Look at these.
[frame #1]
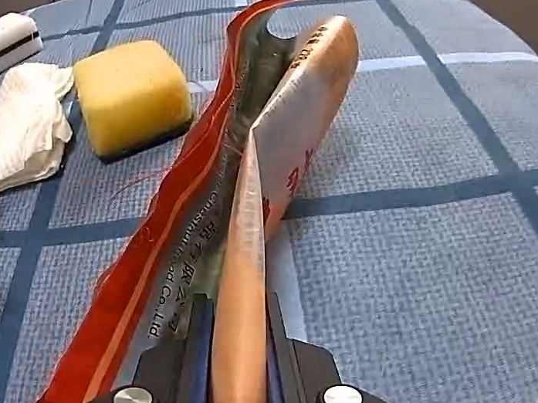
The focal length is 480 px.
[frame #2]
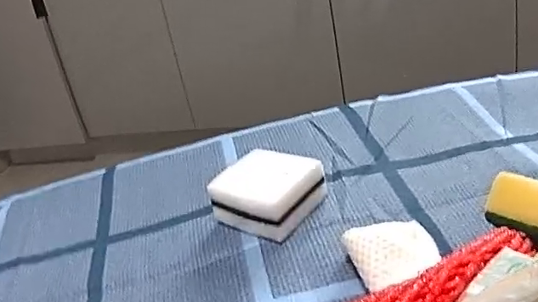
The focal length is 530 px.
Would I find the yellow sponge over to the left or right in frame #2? right
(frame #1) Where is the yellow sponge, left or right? left
